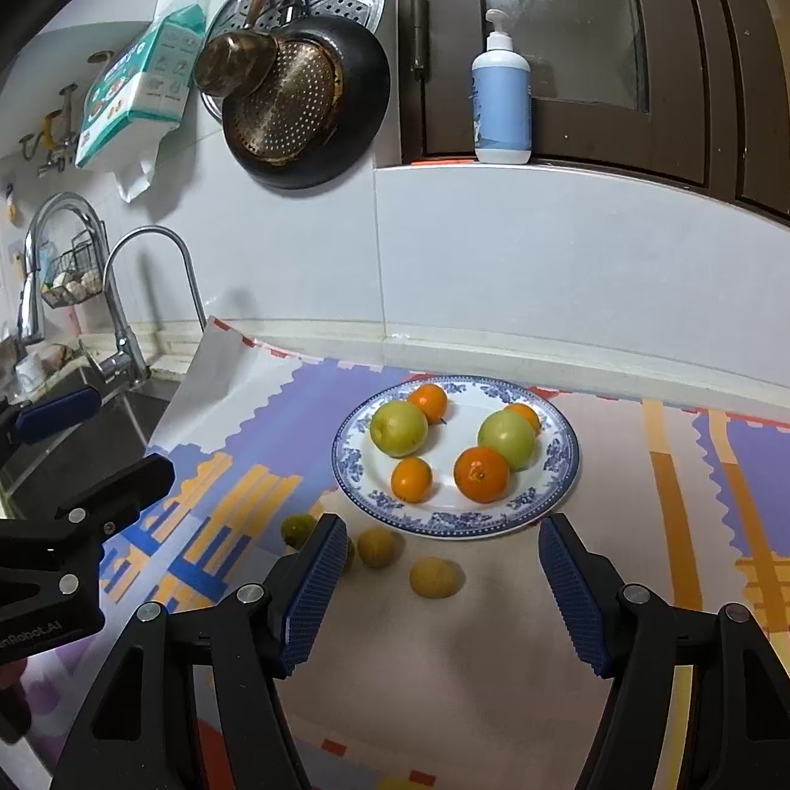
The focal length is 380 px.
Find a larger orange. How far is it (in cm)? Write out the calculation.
Pixel: (479, 467)
Opposite edges: (456, 461), (506, 486)
Apparent size = sqrt((506 - 456)^2 + (486 - 461)^2) = 56 px
Actual size: about 4.2 cm
Depth = focal length * actual size / apparent size = 380 * 4.2 / 56 = 28.5 cm
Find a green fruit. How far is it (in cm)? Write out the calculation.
Pixel: (398, 426)
Opposite edges: (378, 448), (418, 408)
Apparent size = sqrt((418 - 378)^2 + (448 - 408)^2) = 57 px
Actual size: about 4.7 cm
Depth = focal length * actual size / apparent size = 380 * 4.7 / 57 = 31.3 cm
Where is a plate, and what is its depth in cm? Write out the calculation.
Pixel: (361, 470)
Opposite edges: (332, 457), (579, 457)
Apparent size = 579 - 332 = 247 px
Actual size: about 21.3 cm
Depth = focal length * actual size / apparent size = 380 * 21.3 / 247 = 32.8 cm
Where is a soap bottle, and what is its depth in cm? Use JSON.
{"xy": [503, 127], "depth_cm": 28.0}
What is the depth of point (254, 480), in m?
0.307
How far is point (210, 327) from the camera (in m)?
0.400
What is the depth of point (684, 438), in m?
0.340
